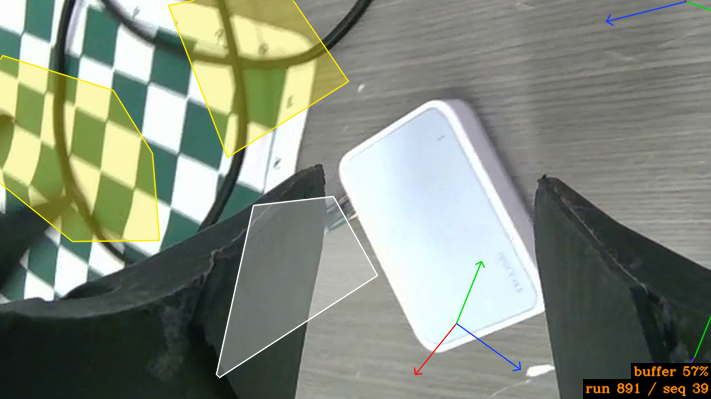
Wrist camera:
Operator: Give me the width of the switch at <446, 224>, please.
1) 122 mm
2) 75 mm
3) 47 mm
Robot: 2
